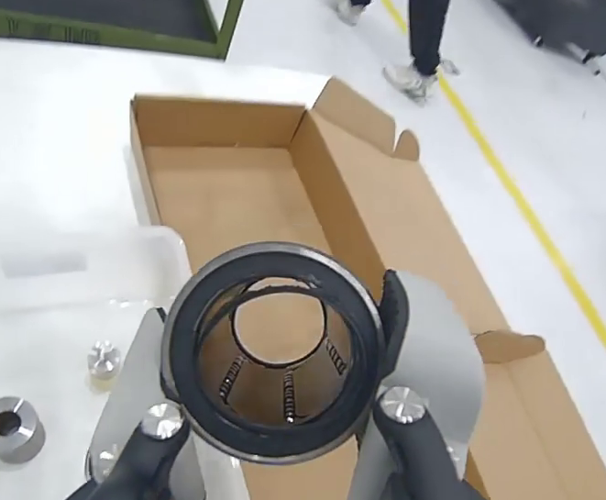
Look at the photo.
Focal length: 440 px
Q1. Tell me how far into the scene the surface at 403,44 sits, measured from the camera. In metres, please. Reply in plain English.
A1. Roughly 2.42 m.

Q2. Camera distance of the surface at 553,20, in metres? Reply in plain English.
A2. About 3.25 m.

Q3. Let me know the depth of the surface at 568,177. In metres, please. Reply in plain English.
A3. Its depth is about 2.37 m.

Q4. how about the surface at 580,139, is it farther than 6.5 m from the camera
(yes/no)
A4. no

Q5. Camera-to-surface at 392,19 range, in metres? Reply in plain English.
A5. Roughly 2.55 m from the viewpoint.

Q6. Would you say the surface at 584,43 or the surface at 93,327 is farther from the camera? Reply in plain English.
A6. I think the surface at 584,43.

